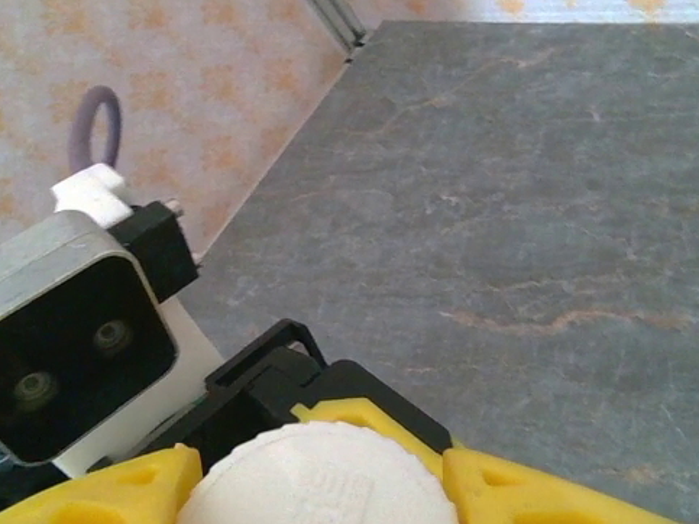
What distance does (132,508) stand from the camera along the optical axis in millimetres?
69

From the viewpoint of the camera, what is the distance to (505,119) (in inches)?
21.51

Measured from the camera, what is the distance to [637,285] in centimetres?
39.5

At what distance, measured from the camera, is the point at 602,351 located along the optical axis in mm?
384

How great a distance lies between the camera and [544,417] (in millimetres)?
383

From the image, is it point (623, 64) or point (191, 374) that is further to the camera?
point (623, 64)

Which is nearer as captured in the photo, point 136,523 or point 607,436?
point 136,523

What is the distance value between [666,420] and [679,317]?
0.068 m

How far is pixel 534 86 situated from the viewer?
1.799 ft

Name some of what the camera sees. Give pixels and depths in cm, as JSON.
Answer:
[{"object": "cap", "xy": [314, 523], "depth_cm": 7.3}]

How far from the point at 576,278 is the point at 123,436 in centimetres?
35.6

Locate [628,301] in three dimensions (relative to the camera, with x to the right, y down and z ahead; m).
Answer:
(0.191, 0.027, 0.392)

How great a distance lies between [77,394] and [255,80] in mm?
716

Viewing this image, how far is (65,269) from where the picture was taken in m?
0.108

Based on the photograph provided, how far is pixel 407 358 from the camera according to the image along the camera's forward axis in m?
0.469

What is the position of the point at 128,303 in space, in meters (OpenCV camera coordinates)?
(-0.047, 0.009, 0.119)

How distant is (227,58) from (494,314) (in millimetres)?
509

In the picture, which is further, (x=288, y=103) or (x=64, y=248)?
(x=288, y=103)
